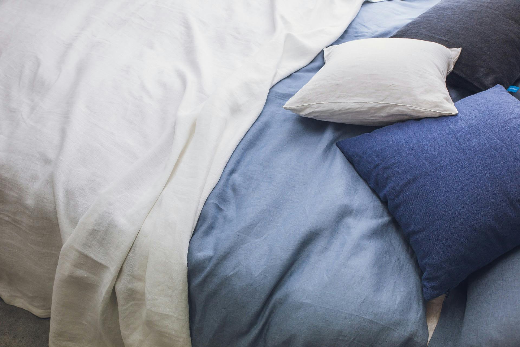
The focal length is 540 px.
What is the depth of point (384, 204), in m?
1.170
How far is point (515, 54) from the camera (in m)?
1.384
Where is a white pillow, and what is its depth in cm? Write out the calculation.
Pixel: (378, 83)
Edges: (283, 106), (452, 69)
Size in pixels = √((452 - 283)² + (106 - 69)²) = 173 px
Real size ≈ 40.0 cm
Depth = focal length × real size / size in pixels = 540 × 40.0 / 173 = 124.9 cm
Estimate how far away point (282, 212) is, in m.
1.134
